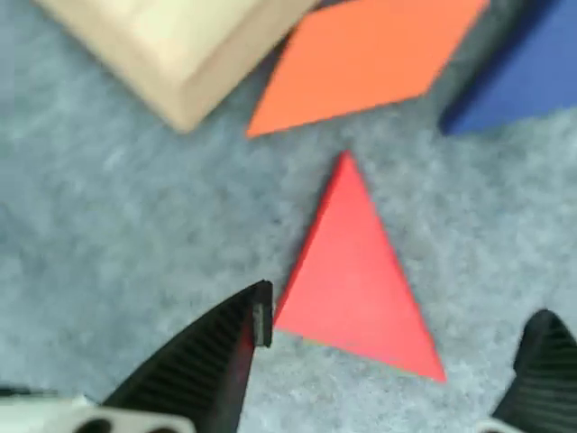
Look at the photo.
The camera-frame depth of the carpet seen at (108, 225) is 14.0 centimetres.
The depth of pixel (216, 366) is 9.0 centimetres.
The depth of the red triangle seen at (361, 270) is 13.5 centimetres.
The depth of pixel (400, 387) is 16.7 centimetres.
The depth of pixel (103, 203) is 13.6 centimetres.
